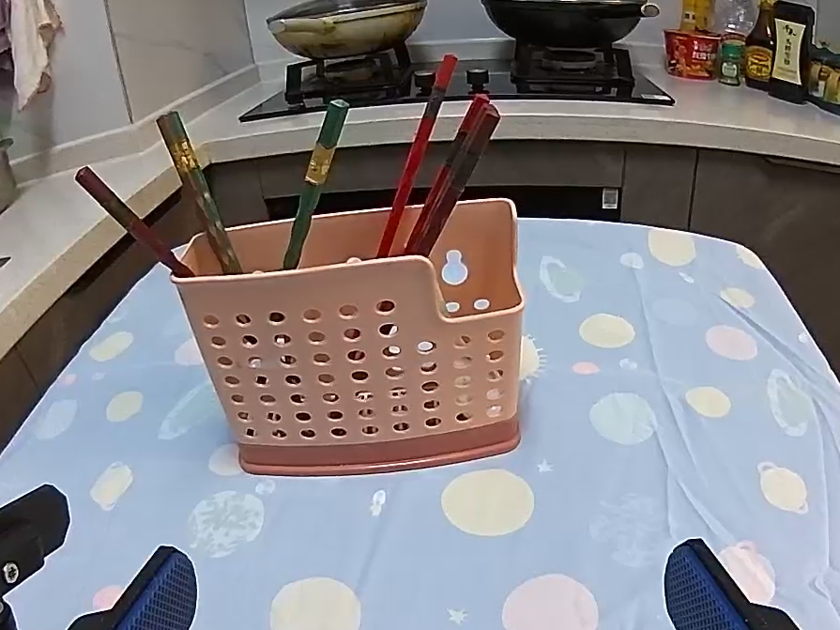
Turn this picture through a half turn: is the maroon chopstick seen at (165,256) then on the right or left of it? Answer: Right.
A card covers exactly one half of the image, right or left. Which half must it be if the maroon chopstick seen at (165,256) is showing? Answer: Right.
